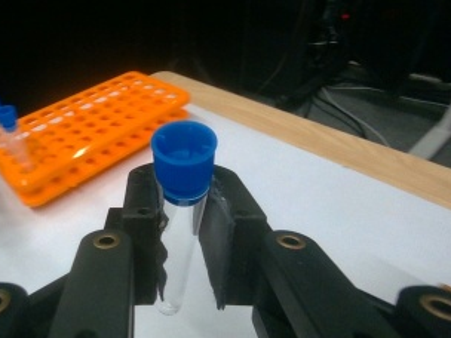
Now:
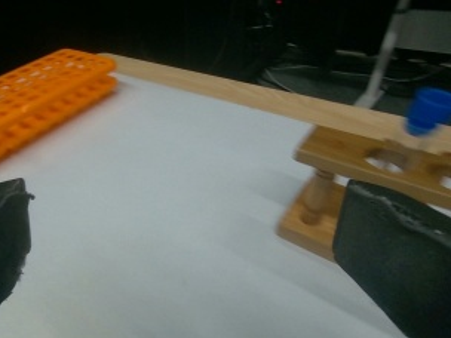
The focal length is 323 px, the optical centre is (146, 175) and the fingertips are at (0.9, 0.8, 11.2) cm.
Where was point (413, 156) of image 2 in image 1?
out of view
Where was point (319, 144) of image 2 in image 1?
out of view
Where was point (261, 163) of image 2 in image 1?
[362, 246]
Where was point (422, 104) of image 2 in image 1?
out of view
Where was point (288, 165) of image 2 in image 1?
[395, 253]
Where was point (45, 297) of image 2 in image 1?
out of view
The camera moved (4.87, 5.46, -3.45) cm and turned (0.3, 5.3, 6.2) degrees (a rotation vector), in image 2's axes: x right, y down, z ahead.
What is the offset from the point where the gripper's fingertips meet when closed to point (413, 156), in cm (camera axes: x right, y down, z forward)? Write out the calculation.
Same point in image 1: out of view, so can't triangulate
Depth ≈ 17.1 cm
Right of the camera ≈ 14.3 cm
Down from the camera ≈ -1.0 cm
From the fingertips = (right, down, depth) - fingertips = (14.3, -1.0, 17.1) - (0.9, 0.8, 11.2) = (13.4, -1.8, 5.9) cm
Would the fingertips close on that exact spot? no
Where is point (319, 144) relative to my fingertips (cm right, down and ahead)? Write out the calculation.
Same point in image 1: out of view, so can't triangulate
Depth ≈ 19.9 cm
Right of the camera = (x - centre x) × depth / focal length = (319 - 146) × 19.9 / 323 = 10.7 cm
Down from the camera = (y - centre y) × depth / focal length = (144 - 175) × 19.9 / 323 = -1.9 cm
From the fingertips = (right, down, depth) - fingertips = (10.7, -1.9, 19.9) - (0.9, 0.8, 11.2) = (9.8, -2.7, 8.7) cm
Would the fingertips close on that exact spot? no
